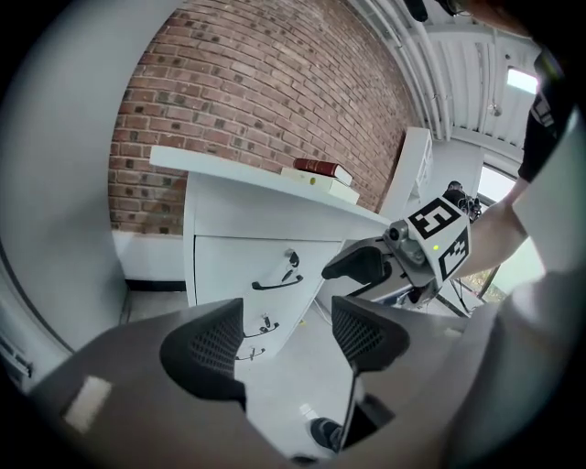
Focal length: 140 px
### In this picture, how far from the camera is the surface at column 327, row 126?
73.1 cm

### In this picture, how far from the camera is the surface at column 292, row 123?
62.7 cm

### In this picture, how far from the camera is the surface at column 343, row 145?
85.7 cm

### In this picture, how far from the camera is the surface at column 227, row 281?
20.8 cm

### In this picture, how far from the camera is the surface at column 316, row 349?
62.1 cm

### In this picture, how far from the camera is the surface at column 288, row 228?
22.0 cm

